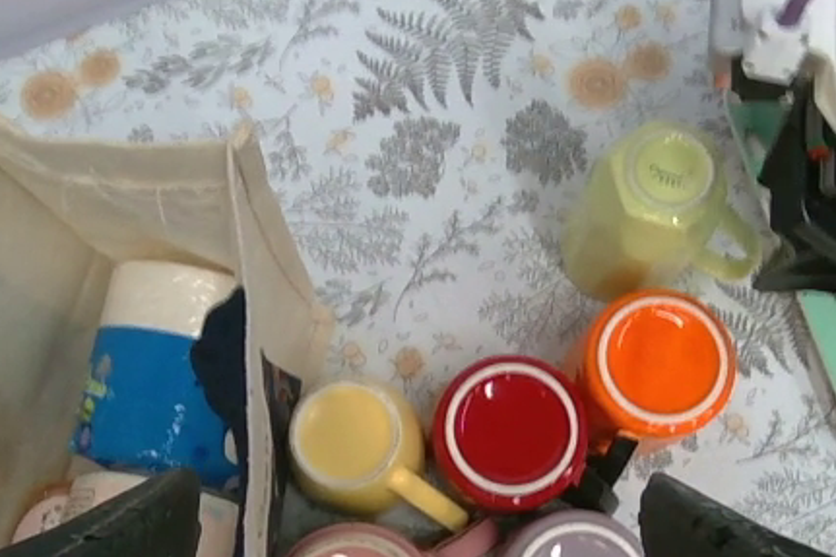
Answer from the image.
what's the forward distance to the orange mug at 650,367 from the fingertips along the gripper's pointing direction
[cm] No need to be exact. 19
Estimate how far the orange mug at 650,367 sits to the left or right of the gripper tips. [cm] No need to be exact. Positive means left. -12
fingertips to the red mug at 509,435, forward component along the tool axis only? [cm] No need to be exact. 16
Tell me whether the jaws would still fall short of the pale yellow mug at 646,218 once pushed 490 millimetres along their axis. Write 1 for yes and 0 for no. 0
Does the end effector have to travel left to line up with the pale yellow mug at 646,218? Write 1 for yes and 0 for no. 0
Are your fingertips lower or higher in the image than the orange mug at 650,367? lower
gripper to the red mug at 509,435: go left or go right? right
